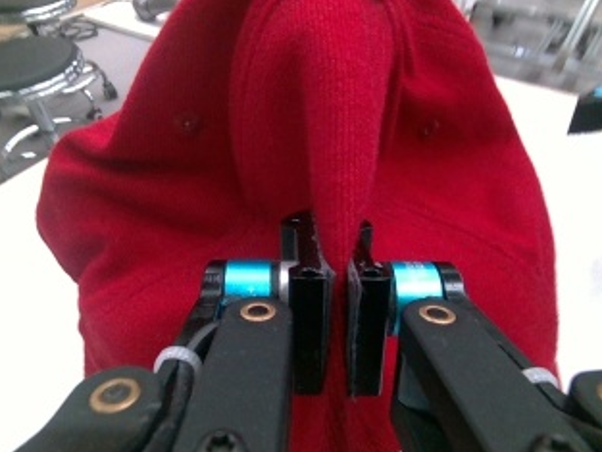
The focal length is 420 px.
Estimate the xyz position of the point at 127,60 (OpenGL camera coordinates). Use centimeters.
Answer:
(-84.4, 80.7, -199.1)

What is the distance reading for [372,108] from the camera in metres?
0.10

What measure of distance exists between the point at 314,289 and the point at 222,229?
75mm

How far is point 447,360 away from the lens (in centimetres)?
6.2

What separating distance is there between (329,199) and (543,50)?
2983 millimetres

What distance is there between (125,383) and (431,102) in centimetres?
13.1

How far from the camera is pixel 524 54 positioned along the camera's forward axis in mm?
2469

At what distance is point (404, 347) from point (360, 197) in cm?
3.6

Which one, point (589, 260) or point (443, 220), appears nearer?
point (443, 220)

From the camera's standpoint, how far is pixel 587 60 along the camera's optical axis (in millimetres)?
2311

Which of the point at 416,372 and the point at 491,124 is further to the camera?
the point at 491,124

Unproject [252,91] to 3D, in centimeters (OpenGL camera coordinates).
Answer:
(-1.3, 3.5, -10.9)

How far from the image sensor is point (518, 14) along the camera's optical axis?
2.83 m

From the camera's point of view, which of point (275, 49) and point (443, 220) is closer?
point (275, 49)

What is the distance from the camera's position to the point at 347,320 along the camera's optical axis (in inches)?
3.55

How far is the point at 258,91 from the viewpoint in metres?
0.11

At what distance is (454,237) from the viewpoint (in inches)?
5.68
